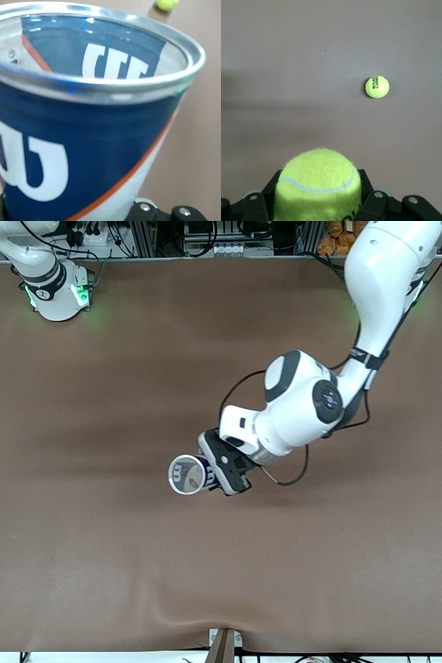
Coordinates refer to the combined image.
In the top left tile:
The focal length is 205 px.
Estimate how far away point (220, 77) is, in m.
0.564
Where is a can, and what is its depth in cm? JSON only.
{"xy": [79, 142], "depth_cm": 7.1}
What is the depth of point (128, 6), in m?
0.611
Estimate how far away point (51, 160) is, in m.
0.076
